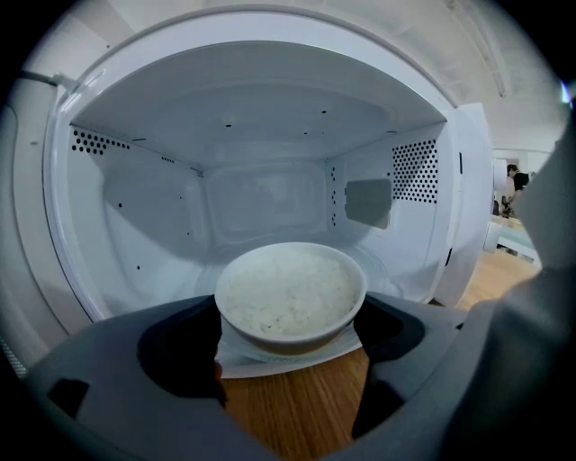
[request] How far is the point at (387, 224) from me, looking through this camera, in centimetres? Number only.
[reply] 16.5
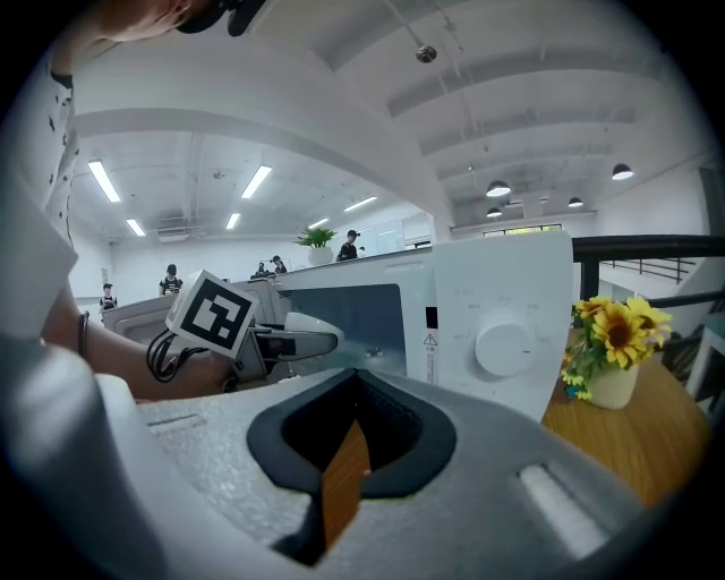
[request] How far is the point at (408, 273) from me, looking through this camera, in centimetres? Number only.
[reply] 17.0
